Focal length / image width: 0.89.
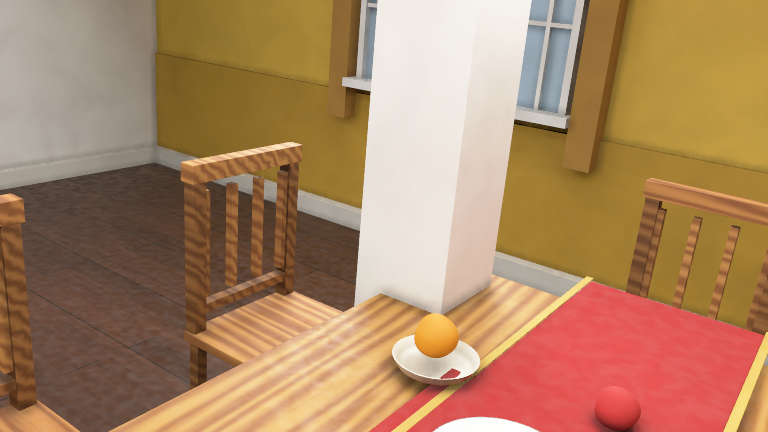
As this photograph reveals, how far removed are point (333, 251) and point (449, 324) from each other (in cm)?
267.2

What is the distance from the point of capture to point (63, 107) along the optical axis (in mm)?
4822

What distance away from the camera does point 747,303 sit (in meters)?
3.160

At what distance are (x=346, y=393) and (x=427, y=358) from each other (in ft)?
0.706

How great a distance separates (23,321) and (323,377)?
0.748 metres

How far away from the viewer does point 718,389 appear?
1.419 m

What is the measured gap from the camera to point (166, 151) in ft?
17.588

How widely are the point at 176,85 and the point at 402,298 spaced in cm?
405.4

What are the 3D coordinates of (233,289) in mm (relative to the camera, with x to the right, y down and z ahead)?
(-472, 231, 2150)

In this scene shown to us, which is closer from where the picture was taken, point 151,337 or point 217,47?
point 151,337

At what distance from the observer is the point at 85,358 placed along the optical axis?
2.707 m

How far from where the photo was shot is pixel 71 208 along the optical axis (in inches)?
169.75

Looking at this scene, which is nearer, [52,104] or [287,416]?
[287,416]

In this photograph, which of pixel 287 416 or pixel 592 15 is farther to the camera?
pixel 592 15

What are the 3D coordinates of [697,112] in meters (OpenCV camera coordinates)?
(1.437, -0.474, 3.140)

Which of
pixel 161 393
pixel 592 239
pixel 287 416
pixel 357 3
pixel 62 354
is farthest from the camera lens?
pixel 357 3

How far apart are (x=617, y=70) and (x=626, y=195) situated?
2.001 feet

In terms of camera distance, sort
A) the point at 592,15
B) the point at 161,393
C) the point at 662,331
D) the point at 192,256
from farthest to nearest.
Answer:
the point at 592,15, the point at 161,393, the point at 192,256, the point at 662,331

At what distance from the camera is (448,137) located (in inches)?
60.22

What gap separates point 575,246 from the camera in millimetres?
3596

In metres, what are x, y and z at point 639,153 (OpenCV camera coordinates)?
(1.231, -0.301, 3.302)

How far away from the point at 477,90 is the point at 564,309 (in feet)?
1.993

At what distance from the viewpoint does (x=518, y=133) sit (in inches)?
143.70
